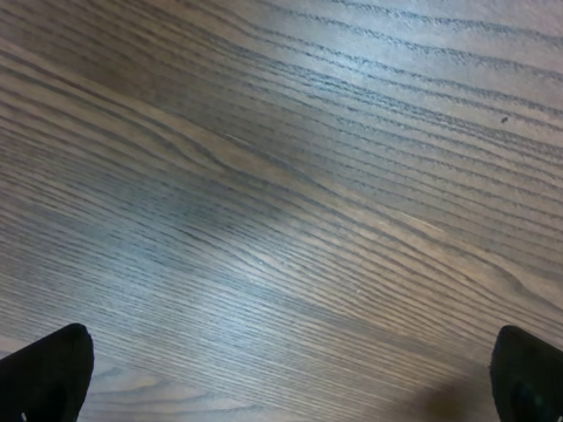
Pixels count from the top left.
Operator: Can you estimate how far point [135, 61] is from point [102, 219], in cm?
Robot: Close to 8.1 centimetres.
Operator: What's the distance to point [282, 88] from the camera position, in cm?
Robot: About 17.7 centimetres from the camera.
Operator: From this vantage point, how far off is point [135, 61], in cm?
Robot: It's roughly 16.8 centimetres from the lens.
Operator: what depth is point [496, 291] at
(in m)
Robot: Close to 0.233 metres.
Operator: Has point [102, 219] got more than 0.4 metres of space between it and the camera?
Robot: no
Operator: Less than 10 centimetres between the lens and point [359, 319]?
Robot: no
